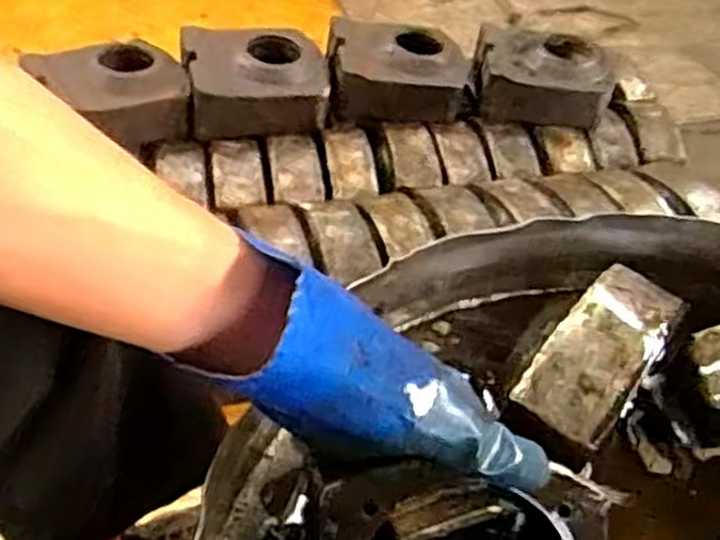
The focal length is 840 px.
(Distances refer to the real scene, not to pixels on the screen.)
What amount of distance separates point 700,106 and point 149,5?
52.62 inches

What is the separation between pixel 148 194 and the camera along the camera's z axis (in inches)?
14.68

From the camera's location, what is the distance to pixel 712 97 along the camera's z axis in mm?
1727

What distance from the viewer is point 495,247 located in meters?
0.613

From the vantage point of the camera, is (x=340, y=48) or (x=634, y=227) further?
(x=340, y=48)

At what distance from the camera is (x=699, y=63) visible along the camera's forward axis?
1.799 metres

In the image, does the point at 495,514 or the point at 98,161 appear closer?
the point at 98,161

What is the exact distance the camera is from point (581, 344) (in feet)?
1.721

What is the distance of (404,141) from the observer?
1143 mm

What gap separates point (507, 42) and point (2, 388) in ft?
3.391

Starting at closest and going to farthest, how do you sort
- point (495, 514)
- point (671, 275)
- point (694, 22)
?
1. point (495, 514)
2. point (671, 275)
3. point (694, 22)

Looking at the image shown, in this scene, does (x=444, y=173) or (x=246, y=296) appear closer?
(x=246, y=296)

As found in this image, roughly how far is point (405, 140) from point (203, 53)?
1.020ft

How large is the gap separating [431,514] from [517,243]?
23.6 cm

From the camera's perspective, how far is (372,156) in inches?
45.10

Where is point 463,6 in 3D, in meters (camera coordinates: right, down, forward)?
(0.254, -0.646, 2.065)

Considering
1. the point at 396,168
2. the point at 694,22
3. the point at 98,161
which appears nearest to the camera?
the point at 98,161

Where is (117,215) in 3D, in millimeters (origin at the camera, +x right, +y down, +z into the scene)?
(-102, -23, 354)

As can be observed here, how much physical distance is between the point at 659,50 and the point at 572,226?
1.378 meters

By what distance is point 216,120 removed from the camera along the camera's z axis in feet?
3.699

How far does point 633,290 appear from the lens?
0.573 metres

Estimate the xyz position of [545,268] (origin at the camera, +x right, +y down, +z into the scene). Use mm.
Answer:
(143, -1, 647)

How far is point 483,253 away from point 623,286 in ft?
0.329
